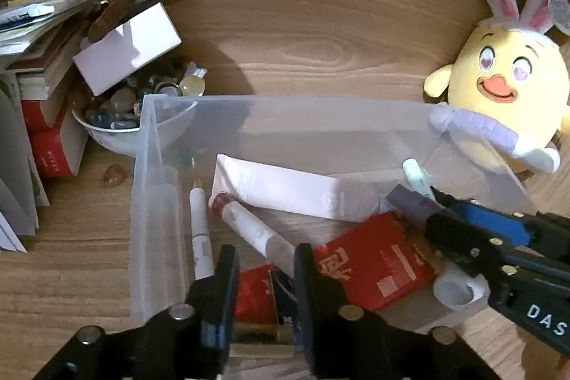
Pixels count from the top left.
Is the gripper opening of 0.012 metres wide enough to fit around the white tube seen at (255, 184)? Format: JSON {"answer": false}
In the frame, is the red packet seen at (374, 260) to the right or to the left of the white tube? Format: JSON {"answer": "right"}
